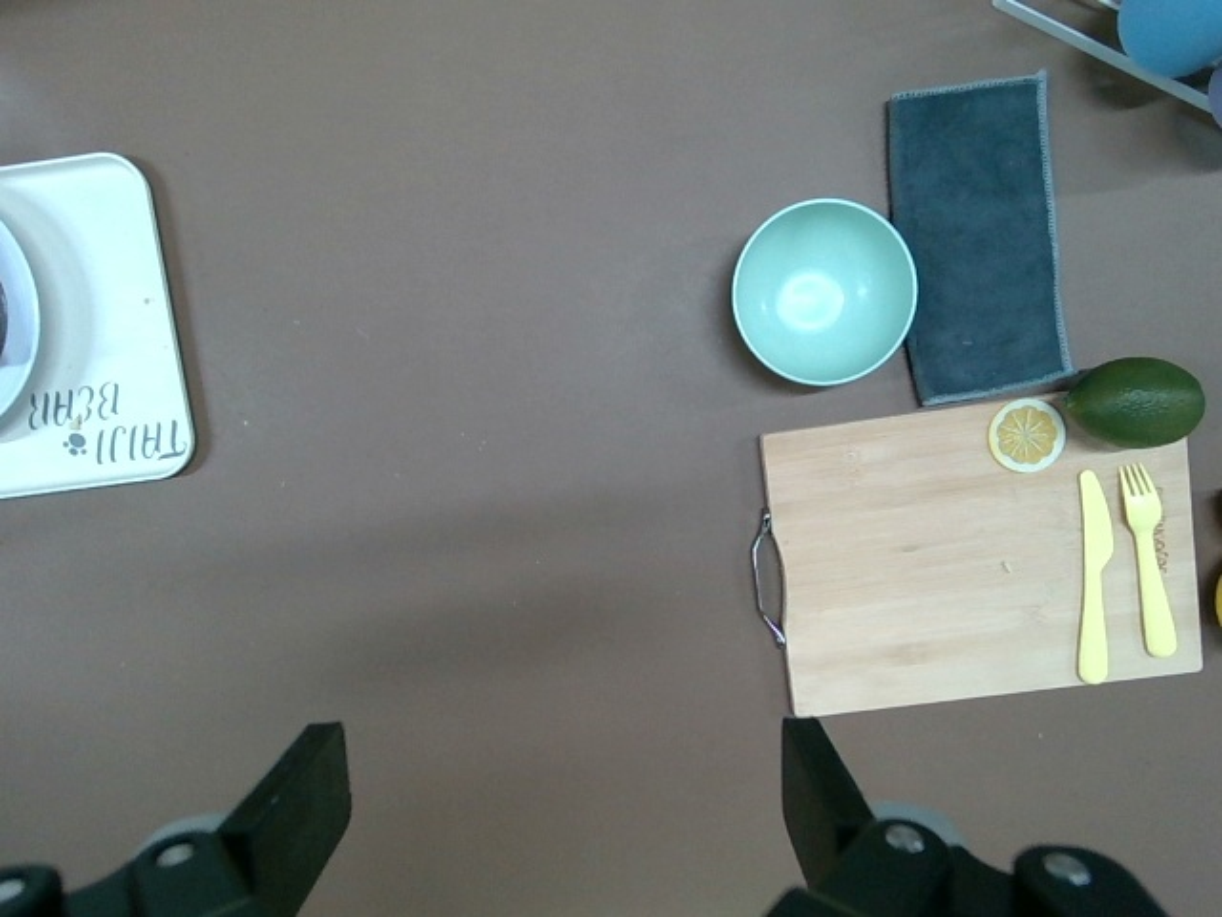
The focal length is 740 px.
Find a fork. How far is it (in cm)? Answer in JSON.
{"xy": [1142, 507], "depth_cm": 57.7}
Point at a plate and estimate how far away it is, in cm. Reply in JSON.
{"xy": [23, 325], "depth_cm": 59.6}
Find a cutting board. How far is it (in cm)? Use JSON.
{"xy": [930, 562], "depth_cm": 59.2}
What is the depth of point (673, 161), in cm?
57.8
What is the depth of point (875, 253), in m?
0.551
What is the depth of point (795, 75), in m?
0.569
